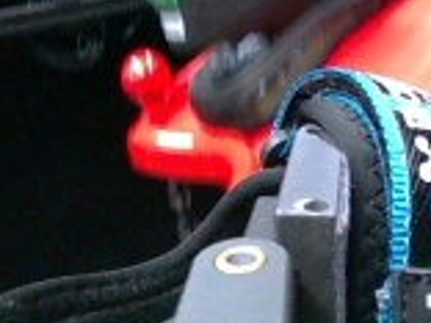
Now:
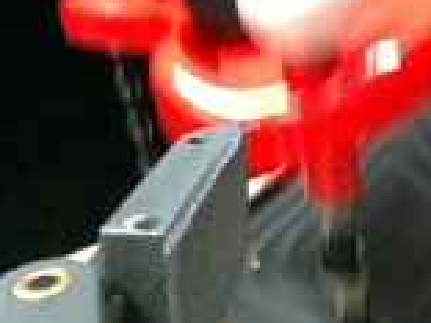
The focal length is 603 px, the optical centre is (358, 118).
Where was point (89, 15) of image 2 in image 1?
[153, 148]
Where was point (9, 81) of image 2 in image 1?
[43, 168]
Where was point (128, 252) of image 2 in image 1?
on the gripper
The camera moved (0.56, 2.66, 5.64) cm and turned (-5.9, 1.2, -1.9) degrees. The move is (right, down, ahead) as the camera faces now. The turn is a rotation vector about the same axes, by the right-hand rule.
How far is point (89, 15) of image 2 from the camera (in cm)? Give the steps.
Match in image 1: (153, 148)
Lens distortion: small
Corrected for the turn = (153, 148) rotated by (5.9, -1.2, 1.9) degrees = (139, 79)
Disparity in y = 79 - 15 = 64 px
Pixels from centre = 79 - 118 = -39 px
Depth = (focal length × move down - pixels from centre × move ahead) / disparity = (603 × 2.66 - (-39) × 5.64) / 64 = (1603.98 - (-219.96)) / 64 = 1823.94 / 64 = 28.5 cm
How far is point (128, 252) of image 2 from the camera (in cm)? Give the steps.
Match in image 1: it moves with the camera, so can't triangulate
Depth by eye ≈ 6.9 cm
